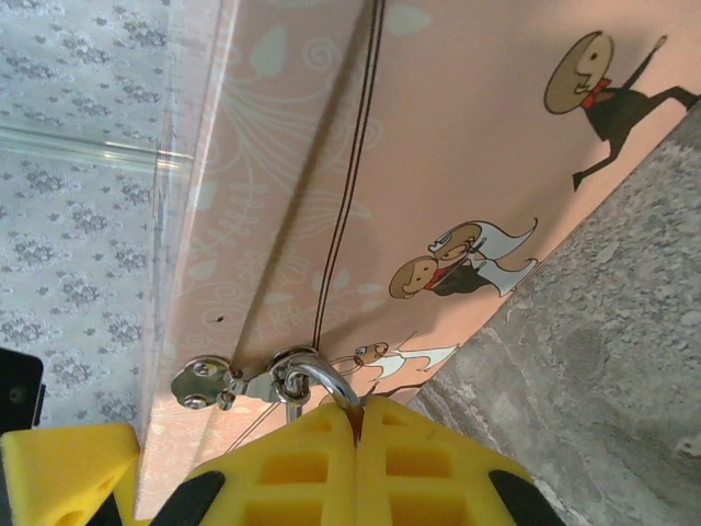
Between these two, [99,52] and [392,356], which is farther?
[99,52]

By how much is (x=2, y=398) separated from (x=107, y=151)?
0.594 meters

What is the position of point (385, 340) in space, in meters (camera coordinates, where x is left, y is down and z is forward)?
(-0.009, 0.020, 0.110)

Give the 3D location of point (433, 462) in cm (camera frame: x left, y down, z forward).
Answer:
(-1.4, 3.3, 7.1)

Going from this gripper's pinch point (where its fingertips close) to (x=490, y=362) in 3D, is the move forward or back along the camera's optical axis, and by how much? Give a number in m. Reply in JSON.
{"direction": "forward", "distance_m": 0.028}

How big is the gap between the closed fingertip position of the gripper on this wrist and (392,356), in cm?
2.9

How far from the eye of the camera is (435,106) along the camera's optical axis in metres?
0.062

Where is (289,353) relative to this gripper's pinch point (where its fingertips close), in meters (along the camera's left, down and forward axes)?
(0.016, -0.014, 0.006)

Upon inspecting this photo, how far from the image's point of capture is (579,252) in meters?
0.099

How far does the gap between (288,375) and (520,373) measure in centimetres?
6.0

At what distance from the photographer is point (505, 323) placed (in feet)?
0.384

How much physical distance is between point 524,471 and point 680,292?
4.8 centimetres

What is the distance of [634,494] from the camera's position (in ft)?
0.278

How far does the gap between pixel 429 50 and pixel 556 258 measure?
0.069 meters

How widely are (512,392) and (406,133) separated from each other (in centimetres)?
8.1

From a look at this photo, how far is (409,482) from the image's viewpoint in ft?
0.198

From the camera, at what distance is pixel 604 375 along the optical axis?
92mm

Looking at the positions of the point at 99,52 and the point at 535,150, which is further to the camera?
the point at 99,52

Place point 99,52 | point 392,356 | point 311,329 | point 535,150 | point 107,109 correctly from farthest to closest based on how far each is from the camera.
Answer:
point 107,109
point 99,52
point 392,356
point 311,329
point 535,150

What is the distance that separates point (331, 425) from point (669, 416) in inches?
2.52

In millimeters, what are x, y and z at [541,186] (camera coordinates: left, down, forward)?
(-37, -15, 83)

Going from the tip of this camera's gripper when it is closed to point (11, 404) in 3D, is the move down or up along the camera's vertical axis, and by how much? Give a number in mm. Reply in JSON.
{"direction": "down", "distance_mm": 35}

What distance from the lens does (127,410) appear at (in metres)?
0.619

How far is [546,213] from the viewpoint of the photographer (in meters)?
0.090

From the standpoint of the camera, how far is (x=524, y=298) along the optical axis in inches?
4.42

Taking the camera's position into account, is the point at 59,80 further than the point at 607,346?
Yes

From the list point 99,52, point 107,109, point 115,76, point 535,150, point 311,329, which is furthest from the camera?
point 107,109
